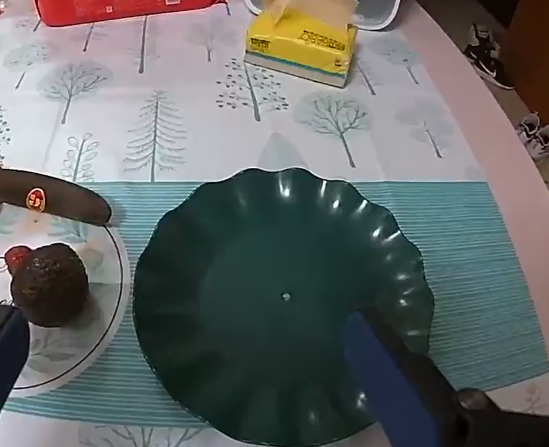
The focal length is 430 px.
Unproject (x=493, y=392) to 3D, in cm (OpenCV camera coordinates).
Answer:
(20.1, 14.9, 32.0)

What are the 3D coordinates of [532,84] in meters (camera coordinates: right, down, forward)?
(1.352, -0.647, 1.787)

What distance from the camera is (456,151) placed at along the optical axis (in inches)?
19.05

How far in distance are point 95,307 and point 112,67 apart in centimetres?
33.2

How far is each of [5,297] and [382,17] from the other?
2.085ft

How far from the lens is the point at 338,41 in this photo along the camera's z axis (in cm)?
49.2

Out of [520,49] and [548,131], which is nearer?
[548,131]

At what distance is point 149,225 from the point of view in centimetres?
37.0

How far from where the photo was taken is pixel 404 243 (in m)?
0.364

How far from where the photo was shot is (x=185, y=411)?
11.21 inches

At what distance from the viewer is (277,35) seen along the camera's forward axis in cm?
48.7

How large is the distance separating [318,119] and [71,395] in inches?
15.05

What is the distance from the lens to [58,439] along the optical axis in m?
0.253

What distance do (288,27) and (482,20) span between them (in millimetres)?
2680

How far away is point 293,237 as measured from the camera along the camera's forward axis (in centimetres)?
37.6

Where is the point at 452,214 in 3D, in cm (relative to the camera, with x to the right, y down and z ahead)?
(19.1, -0.7, 42.6)

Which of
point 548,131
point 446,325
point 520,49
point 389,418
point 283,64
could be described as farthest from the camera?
point 520,49

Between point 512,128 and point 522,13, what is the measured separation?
181.2 cm

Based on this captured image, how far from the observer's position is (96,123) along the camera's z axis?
1.427 ft

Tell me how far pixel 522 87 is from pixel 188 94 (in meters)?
2.058

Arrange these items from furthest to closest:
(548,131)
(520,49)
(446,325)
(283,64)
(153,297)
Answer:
1. (520,49)
2. (548,131)
3. (283,64)
4. (446,325)
5. (153,297)

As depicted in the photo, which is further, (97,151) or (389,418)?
(97,151)

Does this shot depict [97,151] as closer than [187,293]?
No
